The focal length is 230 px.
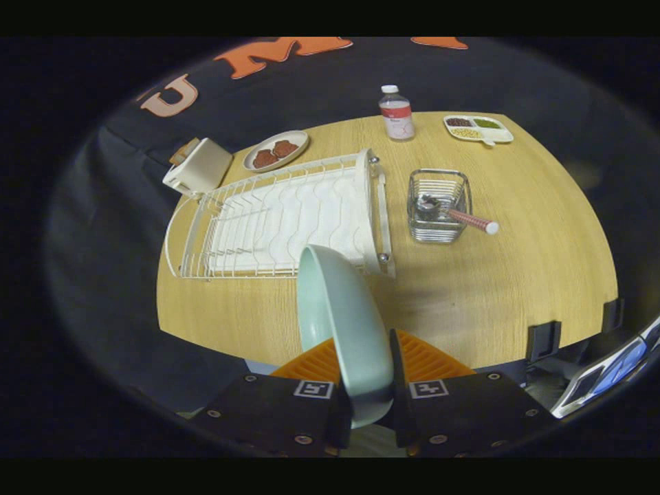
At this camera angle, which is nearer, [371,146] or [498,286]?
[498,286]

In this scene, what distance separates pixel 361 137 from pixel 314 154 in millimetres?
121

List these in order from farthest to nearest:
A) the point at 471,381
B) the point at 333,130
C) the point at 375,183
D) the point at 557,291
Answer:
the point at 333,130
the point at 375,183
the point at 557,291
the point at 471,381

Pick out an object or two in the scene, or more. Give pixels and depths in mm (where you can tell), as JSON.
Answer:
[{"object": "rack", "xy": [278, 220], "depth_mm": 450}, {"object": "basket", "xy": [438, 206]}, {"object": "plate", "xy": [344, 323], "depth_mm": 96}, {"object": "spoon", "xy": [464, 218]}]

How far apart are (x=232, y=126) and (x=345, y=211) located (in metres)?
0.631

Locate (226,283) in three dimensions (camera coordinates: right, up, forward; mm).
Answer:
(-224, -84, 443)

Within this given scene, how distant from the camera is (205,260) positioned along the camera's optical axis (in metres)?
0.489

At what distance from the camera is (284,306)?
37.5cm

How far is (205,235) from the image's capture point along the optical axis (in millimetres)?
526

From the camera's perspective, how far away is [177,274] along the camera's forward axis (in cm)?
52.8

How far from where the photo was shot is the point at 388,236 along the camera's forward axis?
1.151 ft

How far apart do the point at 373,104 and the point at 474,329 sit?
0.651m

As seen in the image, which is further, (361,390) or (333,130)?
(333,130)

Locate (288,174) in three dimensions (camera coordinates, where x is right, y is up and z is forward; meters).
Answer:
(-0.102, 0.196, 0.500)

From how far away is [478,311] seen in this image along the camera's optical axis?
26.1 centimetres

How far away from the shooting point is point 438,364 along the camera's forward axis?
0.085 meters

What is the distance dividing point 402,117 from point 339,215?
0.842 ft

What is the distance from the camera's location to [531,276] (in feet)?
0.806
